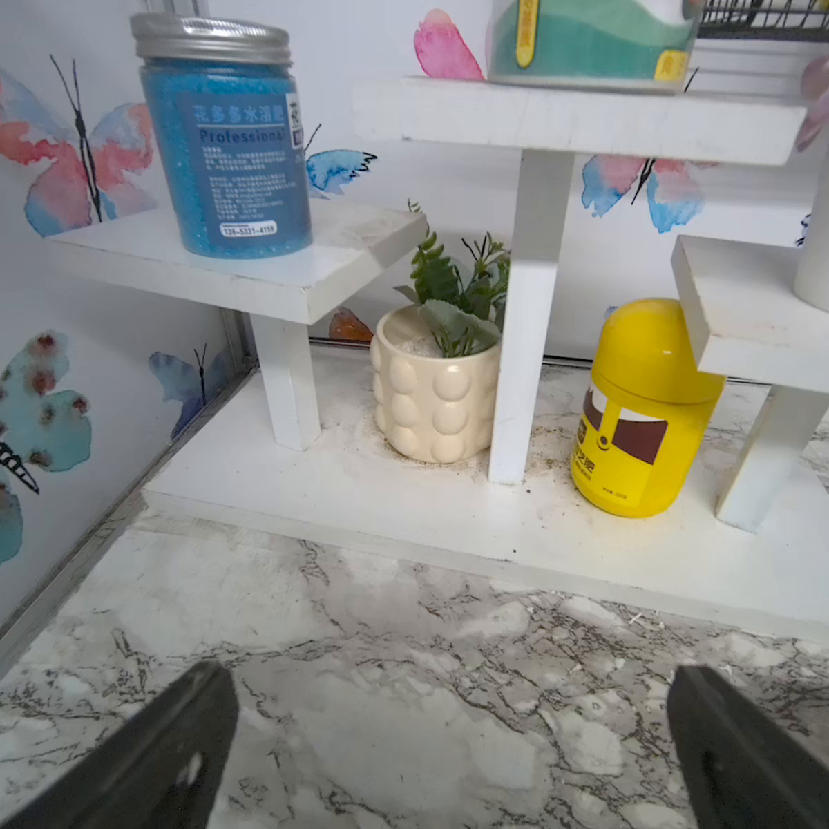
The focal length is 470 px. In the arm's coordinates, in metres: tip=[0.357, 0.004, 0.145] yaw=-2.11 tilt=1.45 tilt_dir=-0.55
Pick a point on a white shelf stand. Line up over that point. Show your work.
White shelf stand: at (497, 546)
Spot straight below the gripper: below the image
Offset right in the image ≈ 0.036 m
Offset up in the image ≈ 0.142 m
Image right, in the arm's axes = (cos(yaw), sin(yaw)) = (cos(-2.11), sin(-2.11)) = (-0.513, -0.858)
Image up, in the arm's axes = (-sin(yaw), cos(yaw)) = (0.858, -0.513)
Move = offset right × image right + offset up × image up = 0.036 × (-0.513, -0.858) + 0.142 × (0.858, -0.513) = (0.103, -0.104) m
Goal = tip + move = (0.357, 0.004) + (0.103, -0.104) = (0.460, -0.100) m
Distance to move = √(0.103² + (-0.104)²) = 0.146 m
Lined up to begin with (within 0.02 m)? 0.146 ≥ 0.02, so no
